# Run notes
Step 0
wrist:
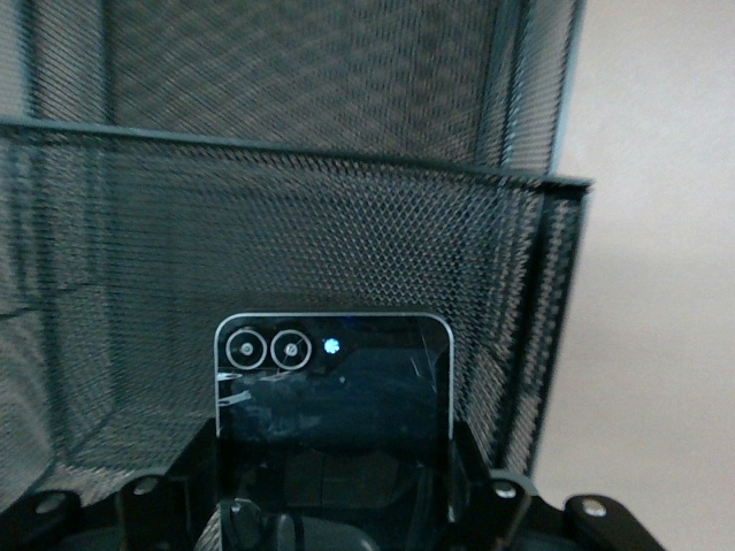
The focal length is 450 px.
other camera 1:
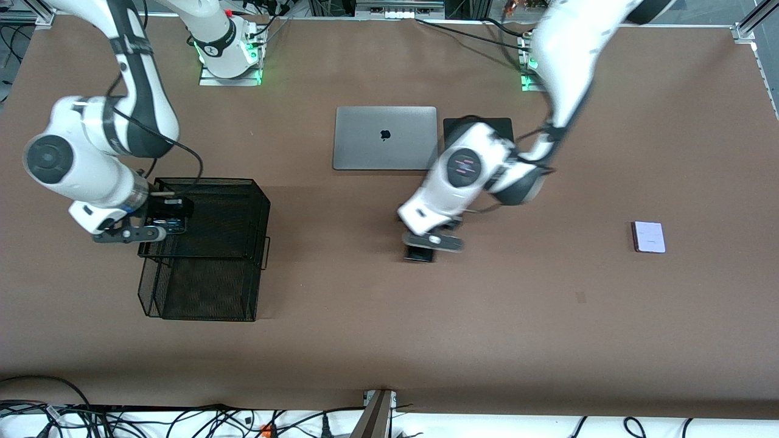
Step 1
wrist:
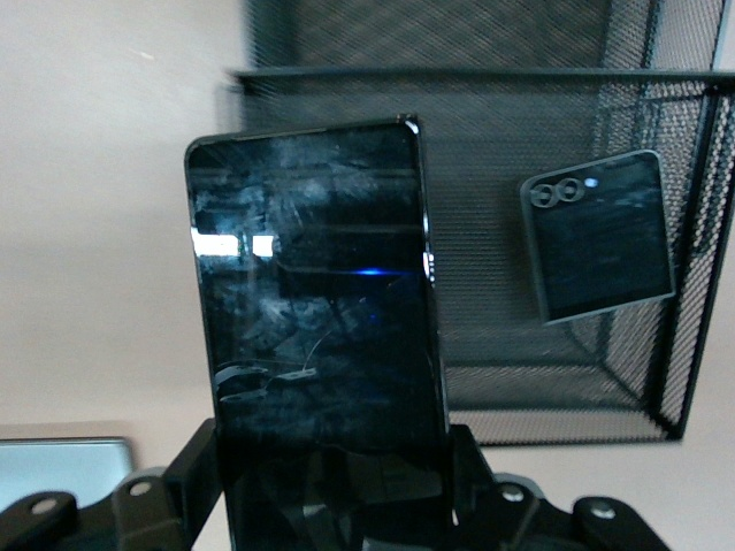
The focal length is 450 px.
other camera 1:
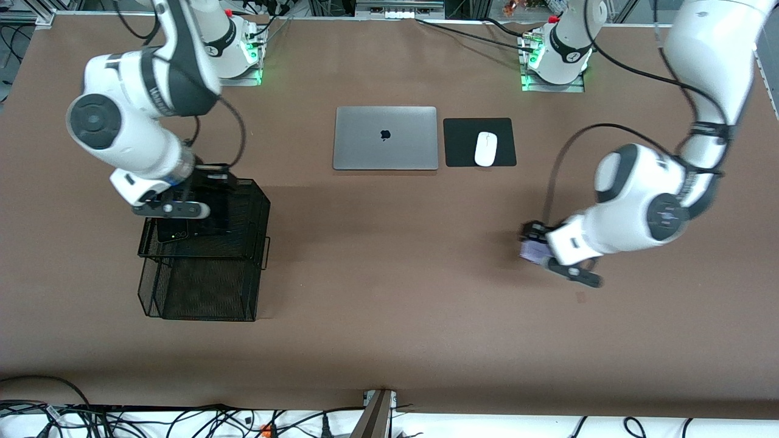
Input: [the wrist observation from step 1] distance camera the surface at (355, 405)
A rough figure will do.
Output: Depth: 14 centimetres.
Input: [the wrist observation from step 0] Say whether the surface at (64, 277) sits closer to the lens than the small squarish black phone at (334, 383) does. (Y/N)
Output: N.
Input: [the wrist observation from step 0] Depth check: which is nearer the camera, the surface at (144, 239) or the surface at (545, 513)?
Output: It looks like the surface at (545, 513) is nearer.
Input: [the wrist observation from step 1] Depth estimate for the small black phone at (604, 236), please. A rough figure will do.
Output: The depth is 23 centimetres.
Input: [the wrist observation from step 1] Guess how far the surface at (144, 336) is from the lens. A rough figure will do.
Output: About 39 centimetres.
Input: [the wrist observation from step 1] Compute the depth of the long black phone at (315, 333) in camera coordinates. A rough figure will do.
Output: Looks like 14 centimetres.
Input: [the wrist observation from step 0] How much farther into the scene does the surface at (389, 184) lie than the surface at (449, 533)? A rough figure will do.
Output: 20 centimetres more distance.
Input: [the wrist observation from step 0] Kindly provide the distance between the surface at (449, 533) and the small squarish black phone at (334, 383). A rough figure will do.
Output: roughly 6 centimetres
